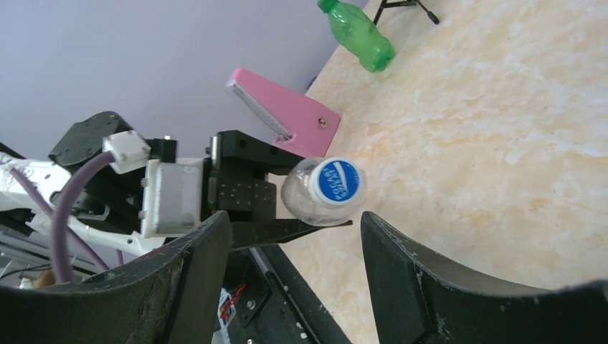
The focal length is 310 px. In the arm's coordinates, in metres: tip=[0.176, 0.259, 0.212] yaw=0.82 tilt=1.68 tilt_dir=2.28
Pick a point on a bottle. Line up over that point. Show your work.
Bottle: at (355, 32)
Going straight down, the gripper lands at: (480, 336)
Gap right in the picture ≈ 0.033 m, after correcting for the viewing angle (in raw pixels, the point is left of the landing spot)
Gap up in the picture ≈ 0.435 m
Picture right, in the arm's axes = (cos(yaw), sin(yaw)) = (cos(0.82), sin(0.82)) = (0.682, 0.731)
Picture up, in the arm's axes = (-sin(yaw), cos(yaw)) = (-0.731, 0.682)
Move = gap right * picture right + gap up * picture up = 0.033 * (0.682, 0.731) + 0.435 * (-0.731, 0.682) = (-0.295, 0.321) m
New position = tip + move = (0.176, 0.259) + (-0.295, 0.321) = (-0.119, 0.580) m
Distance to move = sqrt((-0.295)^2 + 0.321^2) = 0.436 m
Lined up already (within 0.02 m)? 0.436 >= 0.02, so no
